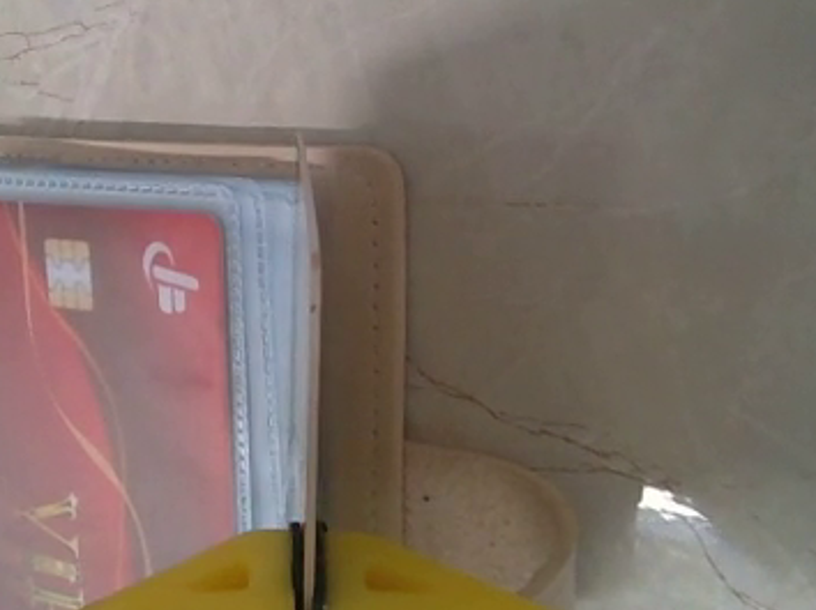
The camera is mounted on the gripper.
Sweeping across the picture rightward, which of the red card near (x=88, y=397) or the thin card near (x=303, y=353) gets touched last?

the thin card

Is a rightward move in the image the correct choice for getting from the thin card near (x=303, y=353) to the red card near (x=88, y=397)?

no

